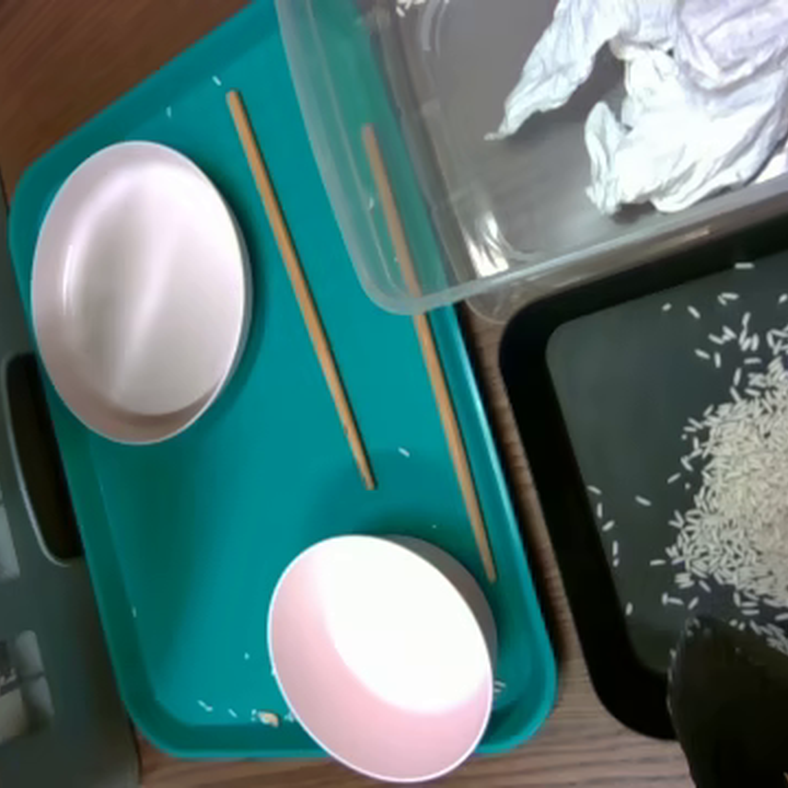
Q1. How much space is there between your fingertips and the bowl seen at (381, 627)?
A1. 298 mm

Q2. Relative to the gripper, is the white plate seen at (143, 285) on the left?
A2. yes

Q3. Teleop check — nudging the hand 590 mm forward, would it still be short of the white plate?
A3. no

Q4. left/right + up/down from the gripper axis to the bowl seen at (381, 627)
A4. right by 27 mm, then down by 200 mm

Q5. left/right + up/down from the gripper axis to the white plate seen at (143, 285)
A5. left by 122 mm, then down by 57 mm

